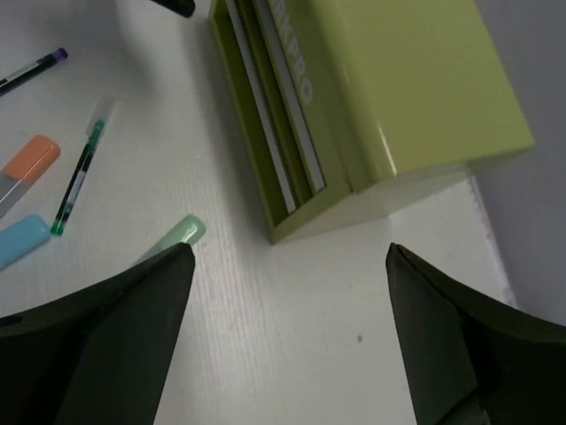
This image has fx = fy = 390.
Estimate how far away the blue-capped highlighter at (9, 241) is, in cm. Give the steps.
True size: about 2.5 cm
Edges: (3, 231), (19, 257)
Apparent size = sqrt((19 - 3)^2 + (257 - 231)^2) = 31 px
Depth = focal length * true size / apparent size = 390 * 2.5 / 31 = 31.5 cm
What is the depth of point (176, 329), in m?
0.131
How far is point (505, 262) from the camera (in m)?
0.519
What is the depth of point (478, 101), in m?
0.267
